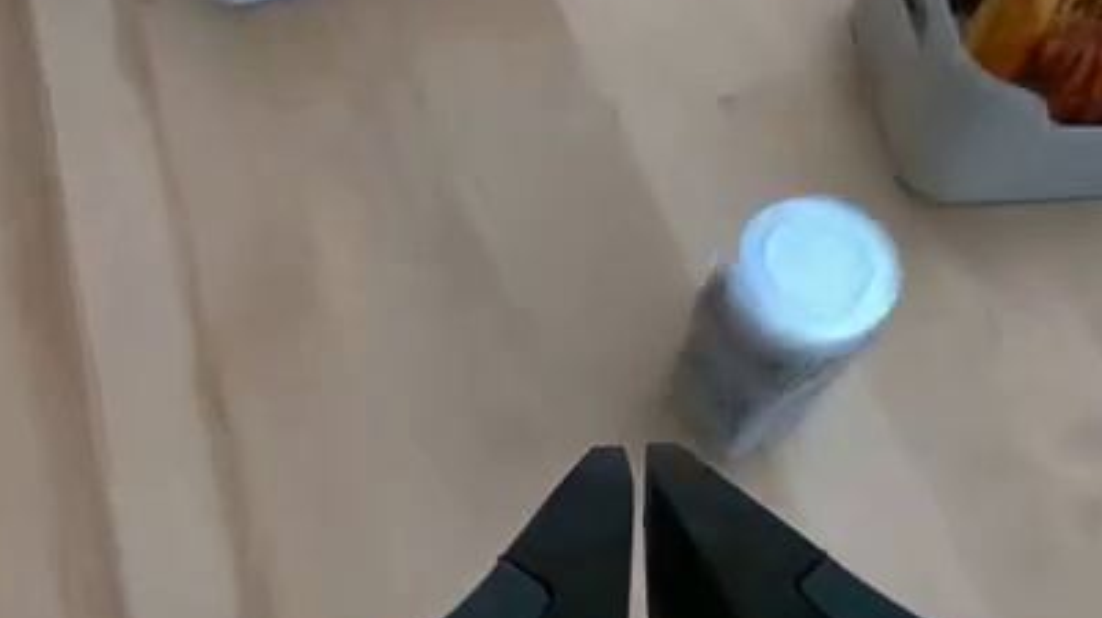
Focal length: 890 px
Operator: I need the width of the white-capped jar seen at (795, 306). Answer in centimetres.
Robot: 4.4 cm, roughly.
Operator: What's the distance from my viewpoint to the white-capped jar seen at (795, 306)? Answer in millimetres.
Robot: 237 mm from the camera.
